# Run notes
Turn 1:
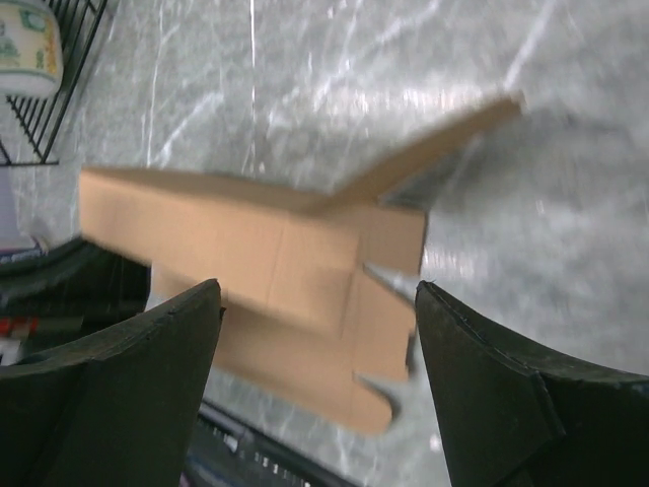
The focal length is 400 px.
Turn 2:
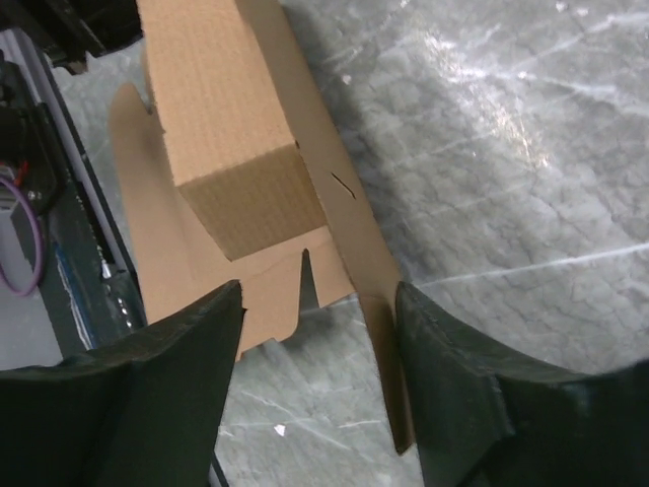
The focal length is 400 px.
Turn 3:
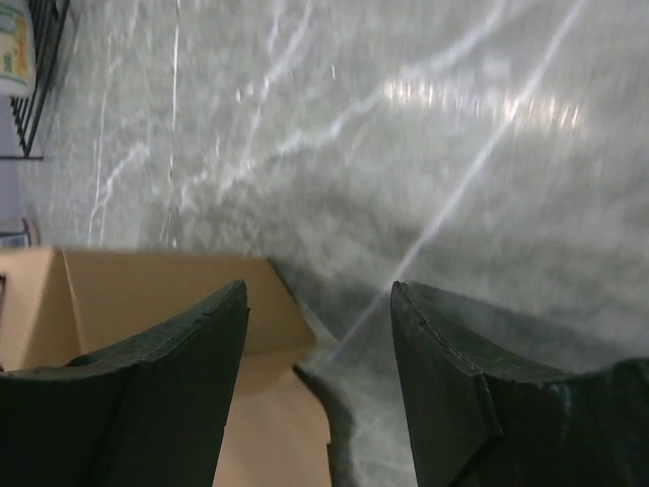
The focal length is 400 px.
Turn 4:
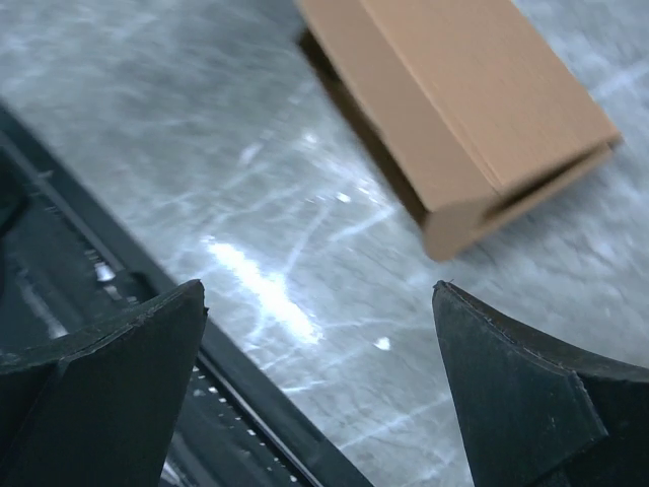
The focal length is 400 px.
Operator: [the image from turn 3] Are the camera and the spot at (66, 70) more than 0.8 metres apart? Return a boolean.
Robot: false
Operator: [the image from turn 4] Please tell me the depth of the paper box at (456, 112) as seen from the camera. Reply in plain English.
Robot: Maybe 0.210 metres.
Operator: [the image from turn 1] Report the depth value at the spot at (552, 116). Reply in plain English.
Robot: That's 0.205 metres.
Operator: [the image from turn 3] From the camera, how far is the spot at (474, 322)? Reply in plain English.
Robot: The spot at (474, 322) sits about 0.134 metres away.
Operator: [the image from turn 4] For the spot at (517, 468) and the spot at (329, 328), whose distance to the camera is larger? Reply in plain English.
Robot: The spot at (329, 328) is further away.
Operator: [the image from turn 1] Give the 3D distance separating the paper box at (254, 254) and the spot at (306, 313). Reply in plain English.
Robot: Just about 0.040 metres.
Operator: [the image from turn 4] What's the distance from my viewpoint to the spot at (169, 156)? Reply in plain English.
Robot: It's about 0.337 metres away.
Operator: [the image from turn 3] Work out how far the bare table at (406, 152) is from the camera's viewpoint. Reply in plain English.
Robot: Maybe 0.143 metres.
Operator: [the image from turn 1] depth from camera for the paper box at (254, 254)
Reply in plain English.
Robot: The camera is 0.200 metres from the paper box at (254, 254).
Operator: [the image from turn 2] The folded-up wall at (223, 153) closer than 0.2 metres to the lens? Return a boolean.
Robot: true
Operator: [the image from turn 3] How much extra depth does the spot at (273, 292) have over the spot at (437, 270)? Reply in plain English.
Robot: Around 0.051 metres, I think.
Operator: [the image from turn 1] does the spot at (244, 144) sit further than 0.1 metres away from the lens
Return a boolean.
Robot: true
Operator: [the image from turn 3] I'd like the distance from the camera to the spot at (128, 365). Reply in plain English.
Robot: Close to 0.070 metres.
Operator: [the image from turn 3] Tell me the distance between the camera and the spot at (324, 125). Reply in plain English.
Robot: Maybe 0.167 metres.
